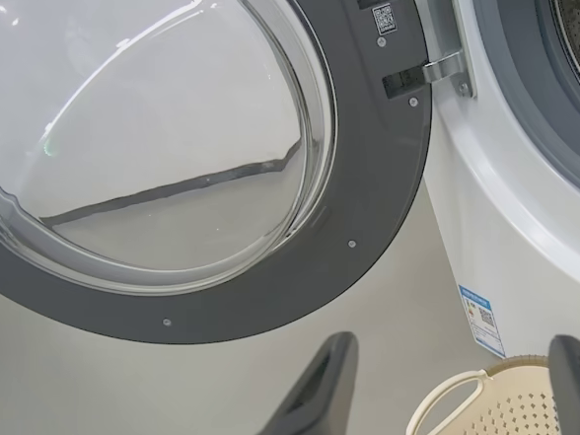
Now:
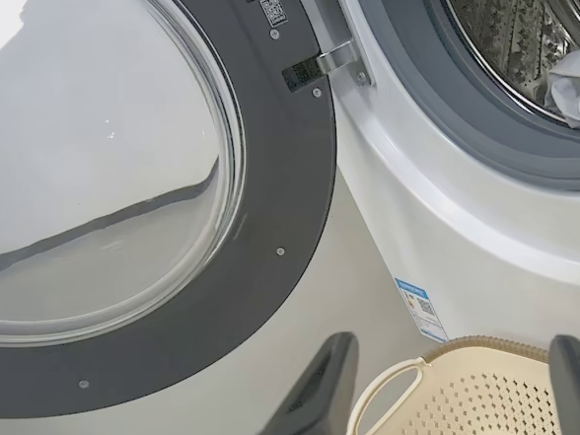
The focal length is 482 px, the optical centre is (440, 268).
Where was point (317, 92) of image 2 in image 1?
[413, 101]
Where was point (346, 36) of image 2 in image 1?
[456, 47]
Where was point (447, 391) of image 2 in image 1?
[503, 405]
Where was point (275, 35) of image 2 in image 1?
[382, 42]
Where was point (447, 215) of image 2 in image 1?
[528, 233]
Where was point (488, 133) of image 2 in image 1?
out of view
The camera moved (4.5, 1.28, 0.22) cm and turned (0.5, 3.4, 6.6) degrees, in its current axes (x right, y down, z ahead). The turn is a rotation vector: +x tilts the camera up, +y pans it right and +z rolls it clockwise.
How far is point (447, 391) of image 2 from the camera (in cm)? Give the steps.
In image 1: (503, 405)
Lens distortion: small
With the camera's turn undone = (503, 405) rotated by (-0.5, -3.4, -6.6) degrees = (490, 402)
Parallax in x = 490 - 447 = 43 px
Pixels from centre = 490 - 440 = 50 px
Depth = (focal length * move right - pixels from centre * move ahead) / parallax = (482 * 4.5 - 50 * 0.22) / 43 = (2169 - 11) / 43 = 2158 / 43 = 50.2 cm
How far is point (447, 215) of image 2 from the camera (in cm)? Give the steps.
In image 1: (528, 233)
Lens distortion: small
With the camera's turn undone = (528, 233) rotated by (-0.5, -3.4, -6.6) degrees = (494, 229)
Parallax in x = 494 - 447 = 47 px
Pixels from centre = 494 - 440 = 54 px
Depth = (focal length * move right - pixels from centre * move ahead) / parallax = (482 * 4.5 - 54 * 0.22) / 47 = (2169 - 11.88) / 47 = 2157.12 / 47 = 45.9 cm
